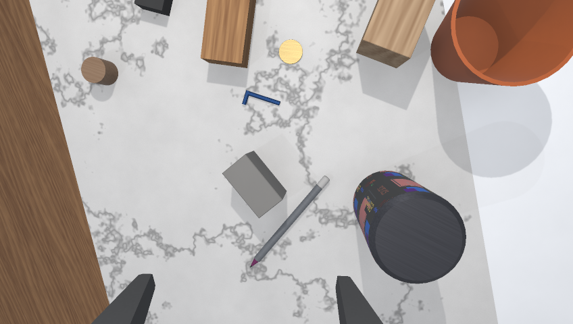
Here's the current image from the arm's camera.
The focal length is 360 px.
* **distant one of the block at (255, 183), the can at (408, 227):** The block.
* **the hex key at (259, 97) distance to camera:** 36.3 cm.
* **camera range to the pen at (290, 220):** 36.9 cm.
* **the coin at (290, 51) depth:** 35.7 cm.
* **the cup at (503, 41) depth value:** 33.0 cm.
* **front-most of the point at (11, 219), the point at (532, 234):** The point at (532, 234).
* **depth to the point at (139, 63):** 37.4 cm.
